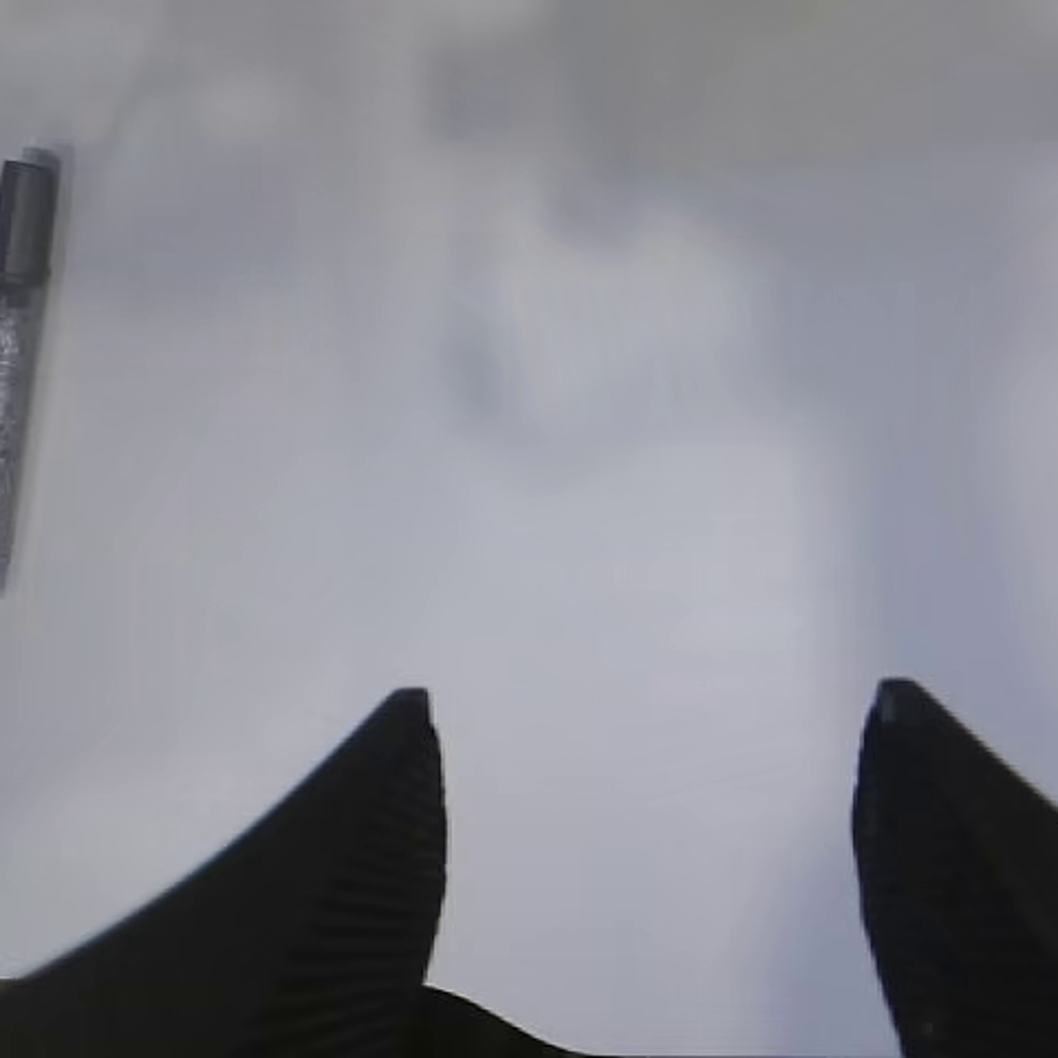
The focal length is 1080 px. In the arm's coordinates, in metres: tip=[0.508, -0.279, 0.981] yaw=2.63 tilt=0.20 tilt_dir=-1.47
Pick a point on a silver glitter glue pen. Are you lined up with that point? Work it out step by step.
Silver glitter glue pen: at (16, 276)
Spot straight below the gripper: (710, 407)
Offset right in the picture ~ -0.191 m
Offset up in the picture ~ 0.035 m
Picture right, in the arm's axes = (cos(yaw), sin(yaw)) = (cos(2.63), sin(2.63)) = (-0.872, 0.490)
Picture up, in the arm's axes = (-sin(yaw), cos(yaw)) = (-0.490, -0.872)
Move = offset right * picture right + offset up * picture up = -0.191 * (-0.872, 0.490) + 0.035 * (-0.490, -0.872) = (0.149, -0.124) m
New position = tip + move = (0.508, -0.279) + (0.149, -0.124) = (0.657, -0.403) m
Distance to move = sqrt(0.149**2 + (-0.124)**2) = 0.194 m
Lined up (within 0.02 m)? 0.194 >= 0.02, so no
